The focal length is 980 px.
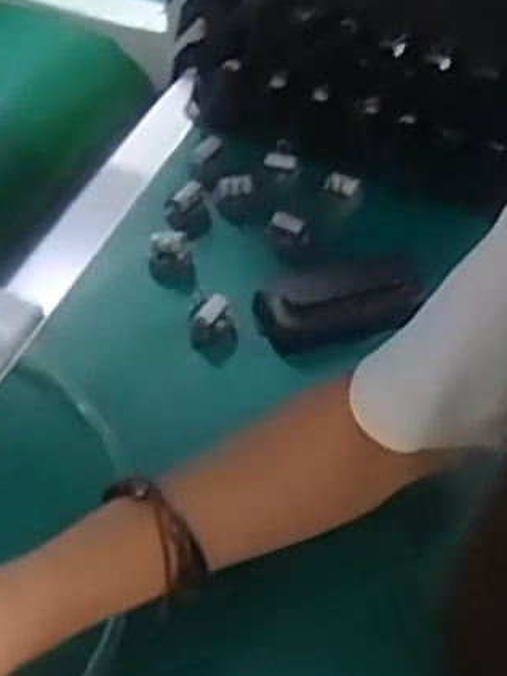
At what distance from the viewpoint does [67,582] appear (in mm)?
414

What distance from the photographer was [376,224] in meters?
0.669

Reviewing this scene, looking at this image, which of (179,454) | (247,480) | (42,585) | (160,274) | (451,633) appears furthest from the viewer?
(160,274)

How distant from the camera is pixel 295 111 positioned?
0.697 meters

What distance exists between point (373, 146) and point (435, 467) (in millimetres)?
270

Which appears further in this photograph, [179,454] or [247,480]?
[179,454]

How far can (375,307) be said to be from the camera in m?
0.609

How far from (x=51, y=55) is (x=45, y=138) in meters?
0.090

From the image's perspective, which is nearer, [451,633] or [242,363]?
[451,633]

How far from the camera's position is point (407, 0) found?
603 mm

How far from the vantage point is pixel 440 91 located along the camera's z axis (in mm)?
641

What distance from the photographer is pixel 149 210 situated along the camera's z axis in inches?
26.40

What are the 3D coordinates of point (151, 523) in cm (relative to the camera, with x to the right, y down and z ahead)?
(-4.4, 8.1, 43.9)

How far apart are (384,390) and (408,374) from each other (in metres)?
0.021

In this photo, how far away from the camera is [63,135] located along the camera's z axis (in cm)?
83.2

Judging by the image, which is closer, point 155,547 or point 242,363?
point 155,547

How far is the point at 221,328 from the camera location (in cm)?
60.6

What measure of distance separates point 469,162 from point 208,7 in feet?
0.693

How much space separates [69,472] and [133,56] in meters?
0.436

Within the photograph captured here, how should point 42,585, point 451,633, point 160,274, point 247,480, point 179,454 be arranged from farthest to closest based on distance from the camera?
point 160,274 > point 179,454 > point 247,480 > point 42,585 > point 451,633

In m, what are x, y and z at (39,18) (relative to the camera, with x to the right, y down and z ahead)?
(-0.178, -0.268, 0.833)

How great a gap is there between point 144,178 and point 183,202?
64 millimetres

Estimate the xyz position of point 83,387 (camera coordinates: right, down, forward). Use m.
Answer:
(-0.097, 0.028, 0.578)
